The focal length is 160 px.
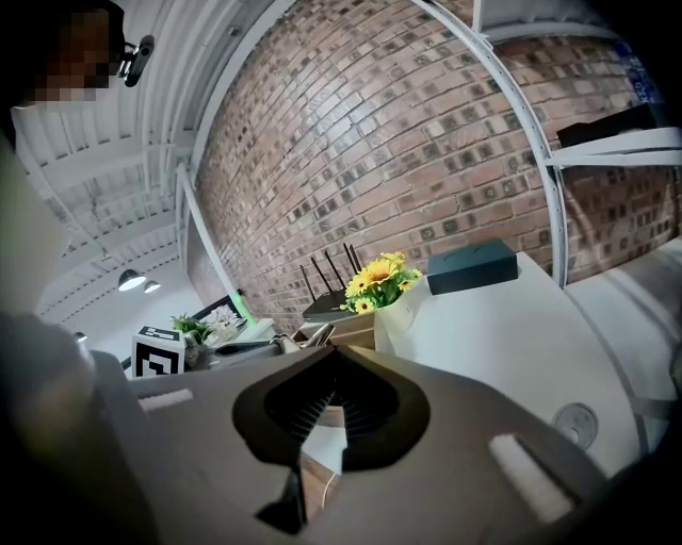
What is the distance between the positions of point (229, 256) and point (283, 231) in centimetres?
96.1

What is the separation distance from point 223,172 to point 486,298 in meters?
1.588

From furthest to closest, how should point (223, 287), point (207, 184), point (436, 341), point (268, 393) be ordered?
point (223, 287) → point (207, 184) → point (436, 341) → point (268, 393)

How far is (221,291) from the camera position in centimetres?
210.2

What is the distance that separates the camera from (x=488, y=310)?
0.265 metres

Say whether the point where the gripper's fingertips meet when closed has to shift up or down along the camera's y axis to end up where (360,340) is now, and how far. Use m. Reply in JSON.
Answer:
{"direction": "down", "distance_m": 0.067}

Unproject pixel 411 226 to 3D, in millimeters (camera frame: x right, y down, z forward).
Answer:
(243, -145, 515)

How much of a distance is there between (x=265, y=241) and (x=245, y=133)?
26.67 inches

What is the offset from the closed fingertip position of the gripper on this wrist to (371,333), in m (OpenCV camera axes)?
(0.057, 0.052, 0.142)

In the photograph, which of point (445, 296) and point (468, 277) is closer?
point (468, 277)

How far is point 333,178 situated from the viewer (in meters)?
0.589

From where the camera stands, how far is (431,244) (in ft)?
1.656

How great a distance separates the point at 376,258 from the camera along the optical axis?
638 mm

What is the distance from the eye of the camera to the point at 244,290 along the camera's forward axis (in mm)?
1544

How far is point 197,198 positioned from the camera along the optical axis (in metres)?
1.406

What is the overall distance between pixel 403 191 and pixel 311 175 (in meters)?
0.387

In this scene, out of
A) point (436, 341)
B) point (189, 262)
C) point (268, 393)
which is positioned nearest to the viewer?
point (268, 393)

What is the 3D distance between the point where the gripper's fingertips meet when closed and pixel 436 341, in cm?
27.9

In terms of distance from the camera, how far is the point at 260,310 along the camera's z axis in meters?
1.533

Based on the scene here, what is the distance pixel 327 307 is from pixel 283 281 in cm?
58.4

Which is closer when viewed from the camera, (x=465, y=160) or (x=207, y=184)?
(x=465, y=160)

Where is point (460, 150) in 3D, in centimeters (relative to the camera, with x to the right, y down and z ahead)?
(34.8, -34.2, 33.9)

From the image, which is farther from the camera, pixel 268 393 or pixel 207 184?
pixel 207 184

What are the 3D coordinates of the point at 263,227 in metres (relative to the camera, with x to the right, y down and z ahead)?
(-0.477, -0.259, 0.937)

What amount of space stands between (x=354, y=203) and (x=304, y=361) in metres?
0.595

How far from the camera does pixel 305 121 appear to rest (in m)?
0.528

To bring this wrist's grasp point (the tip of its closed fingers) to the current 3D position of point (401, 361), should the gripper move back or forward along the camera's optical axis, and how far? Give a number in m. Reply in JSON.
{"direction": "back", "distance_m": 0.026}
